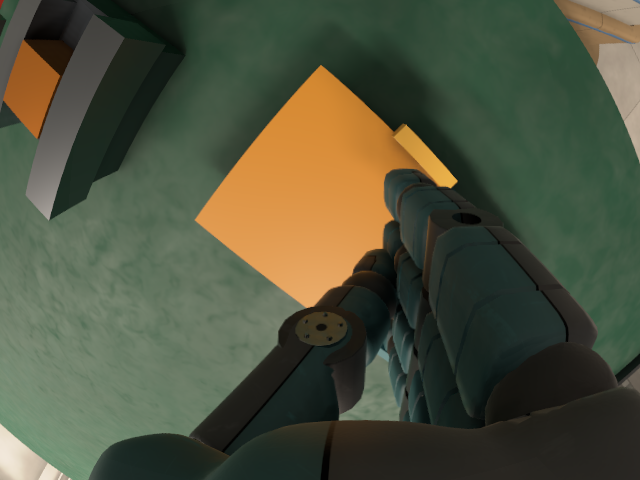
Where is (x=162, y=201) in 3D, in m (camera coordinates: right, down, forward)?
(-0.173, -0.042, 0.323)

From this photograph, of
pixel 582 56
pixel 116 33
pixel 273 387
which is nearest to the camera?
pixel 273 387

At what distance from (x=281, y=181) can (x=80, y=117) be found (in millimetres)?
166

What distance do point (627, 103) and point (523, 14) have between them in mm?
1302

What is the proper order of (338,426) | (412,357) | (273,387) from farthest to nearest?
(412,357)
(273,387)
(338,426)

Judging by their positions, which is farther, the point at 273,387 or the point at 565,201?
the point at 565,201

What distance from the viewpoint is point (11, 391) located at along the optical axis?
678 mm

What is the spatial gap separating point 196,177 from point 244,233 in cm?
9.1

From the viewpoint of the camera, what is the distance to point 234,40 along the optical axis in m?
0.248

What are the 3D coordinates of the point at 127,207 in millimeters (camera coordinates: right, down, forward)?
(-226, -38, 329)

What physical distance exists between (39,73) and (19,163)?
0.262 metres

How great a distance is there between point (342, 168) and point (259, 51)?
0.136m

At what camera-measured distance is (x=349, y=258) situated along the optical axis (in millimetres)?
280

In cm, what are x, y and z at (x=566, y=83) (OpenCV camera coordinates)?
(25.4, -16.1, 23.4)

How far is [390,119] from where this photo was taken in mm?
273

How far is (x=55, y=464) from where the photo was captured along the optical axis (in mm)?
1079

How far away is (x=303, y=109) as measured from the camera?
227 millimetres

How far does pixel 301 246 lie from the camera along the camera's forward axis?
0.278 metres

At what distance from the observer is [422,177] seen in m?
0.142

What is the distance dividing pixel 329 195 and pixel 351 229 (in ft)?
0.114

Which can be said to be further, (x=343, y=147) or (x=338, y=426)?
(x=343, y=147)

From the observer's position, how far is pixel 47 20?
158mm

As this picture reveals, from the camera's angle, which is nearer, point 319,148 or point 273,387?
point 273,387
